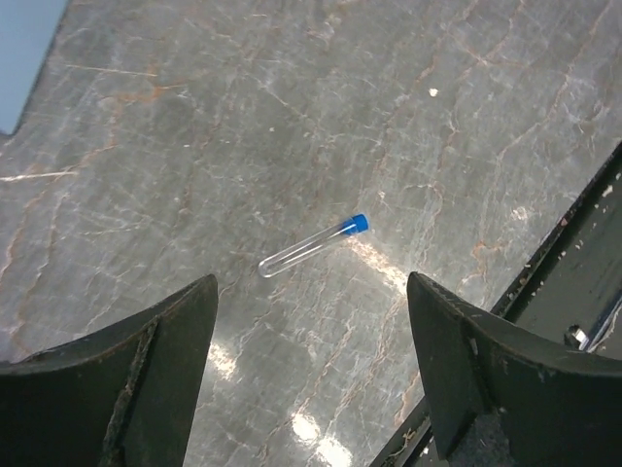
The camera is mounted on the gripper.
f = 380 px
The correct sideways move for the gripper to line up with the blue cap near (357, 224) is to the right.
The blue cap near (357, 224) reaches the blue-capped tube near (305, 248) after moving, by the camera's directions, 3.7cm to the left, 1.8cm down and 0.2cm forward.
